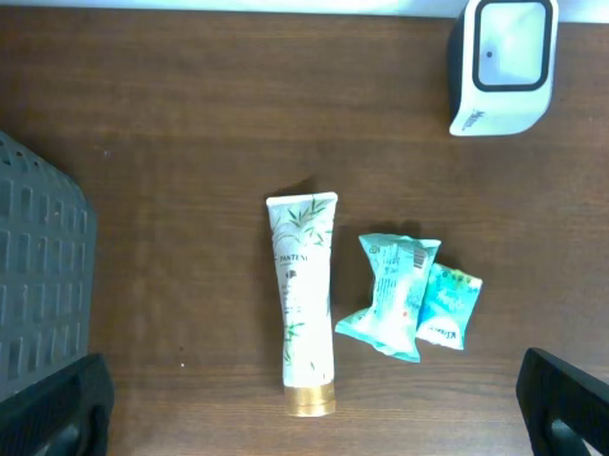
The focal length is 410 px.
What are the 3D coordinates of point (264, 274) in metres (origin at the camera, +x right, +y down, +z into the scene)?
(-0.042, 0.049, 0.437)

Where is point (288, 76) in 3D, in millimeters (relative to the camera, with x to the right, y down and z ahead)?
(-17, -171, 464)

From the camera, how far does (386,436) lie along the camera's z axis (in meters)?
0.414

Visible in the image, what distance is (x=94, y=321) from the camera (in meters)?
0.433

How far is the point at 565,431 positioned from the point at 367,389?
0.363 m

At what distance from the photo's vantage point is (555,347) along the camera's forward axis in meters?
0.422

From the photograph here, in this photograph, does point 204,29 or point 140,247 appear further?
point 204,29

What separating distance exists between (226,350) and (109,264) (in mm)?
153

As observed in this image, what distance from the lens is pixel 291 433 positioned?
41.6 cm

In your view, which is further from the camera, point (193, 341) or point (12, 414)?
point (193, 341)

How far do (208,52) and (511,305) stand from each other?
43.5cm

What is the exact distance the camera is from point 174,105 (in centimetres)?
46.2

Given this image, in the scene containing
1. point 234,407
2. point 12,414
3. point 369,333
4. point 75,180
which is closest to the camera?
point 12,414

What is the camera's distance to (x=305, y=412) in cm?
37.8

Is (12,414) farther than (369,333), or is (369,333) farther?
(369,333)

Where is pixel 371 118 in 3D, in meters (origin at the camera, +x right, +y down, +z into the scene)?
(0.075, -0.122, 0.457)

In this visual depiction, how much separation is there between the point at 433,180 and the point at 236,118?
0.745ft

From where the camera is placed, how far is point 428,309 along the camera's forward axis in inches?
15.53

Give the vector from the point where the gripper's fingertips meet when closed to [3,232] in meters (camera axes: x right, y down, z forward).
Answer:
(-0.208, -0.031, 0.191)

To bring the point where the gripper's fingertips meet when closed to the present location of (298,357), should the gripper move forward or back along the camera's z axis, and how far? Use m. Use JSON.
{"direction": "forward", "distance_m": 0.284}

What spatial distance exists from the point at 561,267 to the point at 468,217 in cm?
11.3

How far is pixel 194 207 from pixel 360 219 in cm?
17.9

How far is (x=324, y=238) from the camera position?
40.4 centimetres

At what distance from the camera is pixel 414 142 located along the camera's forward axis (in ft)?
1.483

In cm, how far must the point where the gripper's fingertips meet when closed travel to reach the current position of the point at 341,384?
35.2

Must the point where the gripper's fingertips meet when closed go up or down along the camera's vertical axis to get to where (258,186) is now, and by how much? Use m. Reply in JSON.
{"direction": "up", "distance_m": 0.079}

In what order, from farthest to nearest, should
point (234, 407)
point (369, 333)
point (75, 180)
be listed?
point (75, 180)
point (234, 407)
point (369, 333)
